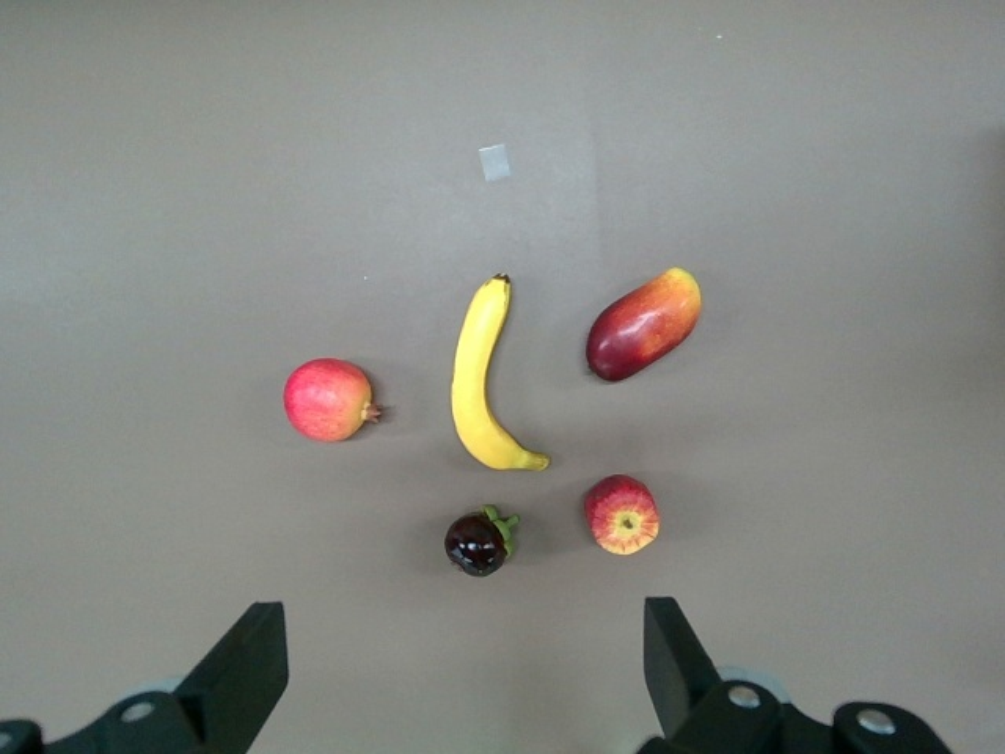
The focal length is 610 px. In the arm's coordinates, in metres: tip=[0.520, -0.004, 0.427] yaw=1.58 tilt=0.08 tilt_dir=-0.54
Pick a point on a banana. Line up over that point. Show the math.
Banana: at (487, 440)
Going straight down, the gripper lands at: (516, 376)
Offset right in the picture ≈ -0.027 m
Offset up in the picture ≈ -0.055 m
Picture right, in the arm's axes = (cos(yaw), sin(yaw)) = (cos(1.58), sin(1.58)) = (-0.009, 1.000)
Picture up, in the arm's axes = (-sin(yaw), cos(yaw)) = (-1.000, -0.009)
Move = offset right × picture right + offset up × picture up = -0.027 × (-0.009, 1.000) + (-0.055) × (-1.000, -0.009) = (0.055, -0.027) m
Goal = tip + move = (0.520, -0.004) + (0.055, -0.027) = (0.575, -0.031) m
Distance to move = √(0.055² + (-0.027)²) = 0.061 m
Lined up before moving (within 0.02 m)? 0.061 ≥ 0.02, so no
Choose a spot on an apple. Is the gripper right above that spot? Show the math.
Apple: at (622, 517)
Going straight down, the gripper lands at: (516, 376)
Offset right in the picture ≈ 0.094 m
Offset up in the picture ≈ -0.117 m
Picture right, in the arm's axes = (cos(yaw), sin(yaw)) = (cos(1.58), sin(1.58)) = (-0.009, 1.000)
Picture up, in the arm's axes = (-sin(yaw), cos(yaw)) = (-1.000, -0.009)
Move = offset right × picture right + offset up × picture up = 0.094 × (-0.009, 1.000) + (-0.117) × (-1.000, -0.009) = (0.116, 0.095) m
Goal = tip + move = (0.520, -0.004) + (0.116, 0.095) = (0.636, 0.091) m
Distance to move = √(0.116² + 0.095²) = 0.150 m
Lined up (within 0.02 m)? 0.150 ≥ 0.02, so no
